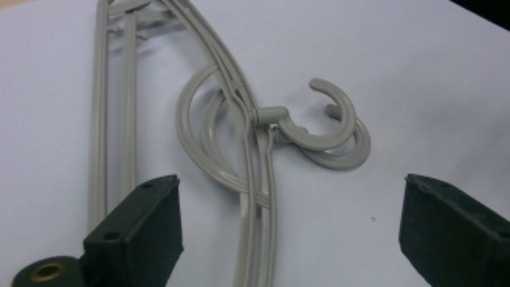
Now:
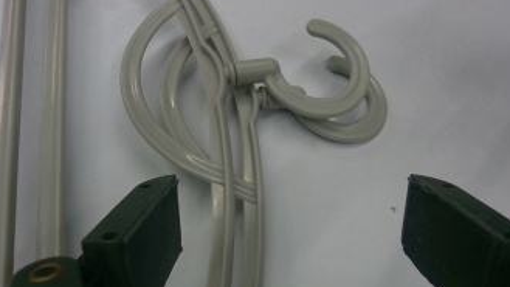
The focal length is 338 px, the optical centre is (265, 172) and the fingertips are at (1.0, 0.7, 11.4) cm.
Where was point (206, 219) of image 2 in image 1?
[235, 220]
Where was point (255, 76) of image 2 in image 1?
[270, 119]
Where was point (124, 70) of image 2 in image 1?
[178, 110]
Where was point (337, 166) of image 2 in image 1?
[331, 186]
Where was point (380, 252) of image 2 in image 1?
[372, 255]
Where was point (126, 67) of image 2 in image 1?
[179, 108]
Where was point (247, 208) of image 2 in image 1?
[264, 213]
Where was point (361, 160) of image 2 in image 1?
[351, 182]
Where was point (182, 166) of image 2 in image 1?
[217, 179]
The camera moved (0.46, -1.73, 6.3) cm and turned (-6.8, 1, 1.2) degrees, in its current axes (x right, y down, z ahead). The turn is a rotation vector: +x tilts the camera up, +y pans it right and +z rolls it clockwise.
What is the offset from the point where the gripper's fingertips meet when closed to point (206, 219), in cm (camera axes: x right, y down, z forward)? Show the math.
In image 1: (235, 220)
Lens distortion: small
With the camera's turn undone = (235, 220) rotated by (6.8, -1, -1.2) degrees = (230, 180)
Shift in y = 180 - 219 = -39 px
Pixels from centre = 180 - 172 = 8 px
Depth = (focal length * move down - pixels from centre * move ahead) / shift = (338 * (-1.73) - 8 * 6.3) / (-39) = (-584.74 - 50.4) / (-39) = -635.14 / (-39) = 16.3 cm
Right of the camera = (x - centre x) * depth / focal length = (206 - 265) * 16.3 / 338 = -2.8 cm
Down from the camera = (y - centre y) * depth / focal length = (219 - 172) * 16.3 / 338 = 2.3 cm
Offset = (right, down, depth) - fingertips = (-2.8, 2.3, 16.3) - (1.0, 0.7, 11.4) = (-3.8, 1.6, 4.9) cm
Would the fingertips close on that exact spot? no
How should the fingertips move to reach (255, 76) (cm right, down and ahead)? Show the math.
In image 1: (270, 119)
Lens distortion: small
With the camera's turn undone = (270, 119) rotated by (6.8, -1, -1.2) degrees = (263, 77)
Shift in x = 263 - 255 = 8 px, too small to triangulate
Estimated depth: about 17.7 cm
Right of the camera = (x - centre x) * depth / focal length = (255 - 265) * 17.7 / 338 = -0.5 cm
Down from the camera = (y - centre y) * depth / focal length = (76 - 172) * 17.7 / 338 = -5.0 cm
Offset = (right, down, depth) - fingertips = (-0.5, -5.0, 17.7) - (1.0, 0.7, 11.4) = (-1.5, -5.7, 6.3) cm
Would the fingertips close on that exact spot? no
